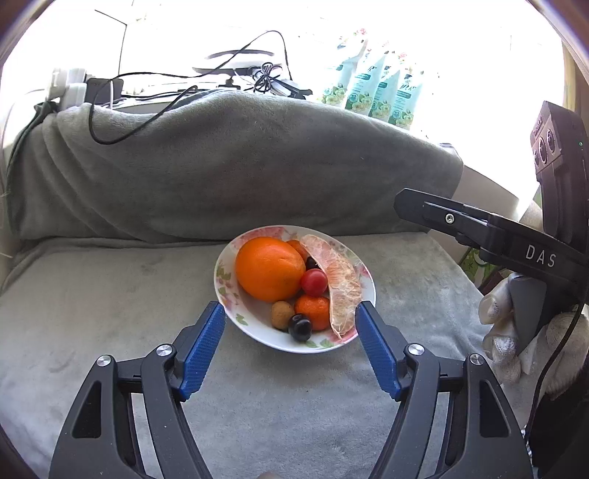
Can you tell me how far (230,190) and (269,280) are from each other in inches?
4.63

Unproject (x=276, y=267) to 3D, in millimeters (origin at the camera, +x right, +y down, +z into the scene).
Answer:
(-12, 20, 203)

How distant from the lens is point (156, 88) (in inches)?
26.13

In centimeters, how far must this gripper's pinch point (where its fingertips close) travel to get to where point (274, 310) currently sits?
7.7

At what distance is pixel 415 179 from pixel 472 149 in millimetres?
1333

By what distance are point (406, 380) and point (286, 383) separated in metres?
0.144

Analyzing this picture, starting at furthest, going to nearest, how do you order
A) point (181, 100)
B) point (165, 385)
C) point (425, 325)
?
1. point (425, 325)
2. point (181, 100)
3. point (165, 385)

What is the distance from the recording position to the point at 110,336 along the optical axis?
16.1 centimetres

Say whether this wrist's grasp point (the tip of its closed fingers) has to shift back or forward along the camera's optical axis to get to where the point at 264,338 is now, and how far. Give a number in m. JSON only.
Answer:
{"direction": "forward", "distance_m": 0.050}

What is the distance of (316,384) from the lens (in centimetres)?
17.7

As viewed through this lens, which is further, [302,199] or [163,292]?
[302,199]

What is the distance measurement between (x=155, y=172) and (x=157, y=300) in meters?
0.138

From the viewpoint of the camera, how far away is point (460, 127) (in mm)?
1011

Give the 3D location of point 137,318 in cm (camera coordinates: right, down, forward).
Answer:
(-16.0, 7.7, 18.8)

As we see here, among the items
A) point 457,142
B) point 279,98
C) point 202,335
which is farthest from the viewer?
point 457,142

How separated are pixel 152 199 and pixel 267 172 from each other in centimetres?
14.3

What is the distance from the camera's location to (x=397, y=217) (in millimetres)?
389

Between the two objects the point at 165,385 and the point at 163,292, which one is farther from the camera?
the point at 163,292

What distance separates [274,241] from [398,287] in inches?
7.70

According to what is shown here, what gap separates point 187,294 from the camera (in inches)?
8.99

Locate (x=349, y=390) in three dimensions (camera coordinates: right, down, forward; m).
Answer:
(0.056, 0.136, 0.175)

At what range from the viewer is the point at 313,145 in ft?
0.825

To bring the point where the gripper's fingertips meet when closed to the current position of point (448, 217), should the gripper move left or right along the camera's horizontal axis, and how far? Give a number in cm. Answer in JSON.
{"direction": "right", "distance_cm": 8.1}

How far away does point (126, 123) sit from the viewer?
15.0 cm

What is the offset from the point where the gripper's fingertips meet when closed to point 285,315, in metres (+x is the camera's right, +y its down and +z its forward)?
(-0.004, 0.029, 0.069)

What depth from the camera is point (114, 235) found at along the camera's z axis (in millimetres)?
248
